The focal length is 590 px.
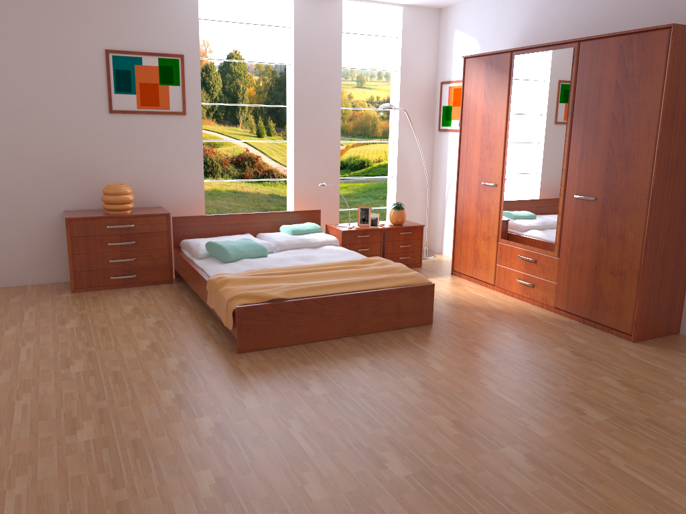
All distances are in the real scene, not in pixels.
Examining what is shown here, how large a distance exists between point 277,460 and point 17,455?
3.55ft

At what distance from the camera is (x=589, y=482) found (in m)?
2.35

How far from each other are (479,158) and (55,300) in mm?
3671

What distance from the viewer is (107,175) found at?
5148 mm

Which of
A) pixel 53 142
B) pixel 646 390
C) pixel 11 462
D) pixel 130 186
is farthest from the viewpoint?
pixel 130 186

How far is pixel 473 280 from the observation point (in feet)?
17.6

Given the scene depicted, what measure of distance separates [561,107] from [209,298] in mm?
2873

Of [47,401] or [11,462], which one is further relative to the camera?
[47,401]

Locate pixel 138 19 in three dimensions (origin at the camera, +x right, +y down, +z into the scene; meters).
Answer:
(-1.73, -2.01, 5.01)

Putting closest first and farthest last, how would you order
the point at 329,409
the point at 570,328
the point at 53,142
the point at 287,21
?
the point at 329,409 < the point at 570,328 < the point at 53,142 < the point at 287,21

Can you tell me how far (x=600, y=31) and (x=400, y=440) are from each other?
3.56 m

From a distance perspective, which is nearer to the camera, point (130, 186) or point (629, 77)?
point (629, 77)

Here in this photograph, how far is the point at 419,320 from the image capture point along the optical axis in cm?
417

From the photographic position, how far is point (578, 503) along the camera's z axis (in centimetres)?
222

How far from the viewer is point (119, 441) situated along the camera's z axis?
8.52 ft

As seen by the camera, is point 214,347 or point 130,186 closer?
point 214,347

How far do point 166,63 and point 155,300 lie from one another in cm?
210

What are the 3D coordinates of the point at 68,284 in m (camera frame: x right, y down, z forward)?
(-2.35, 0.23, 5.10)

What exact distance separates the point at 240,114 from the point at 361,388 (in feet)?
17.5

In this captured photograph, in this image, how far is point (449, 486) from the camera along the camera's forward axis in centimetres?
231

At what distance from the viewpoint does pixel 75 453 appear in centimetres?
250

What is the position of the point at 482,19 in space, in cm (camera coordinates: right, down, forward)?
(133, -227, 569)

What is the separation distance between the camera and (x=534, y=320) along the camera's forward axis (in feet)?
14.2
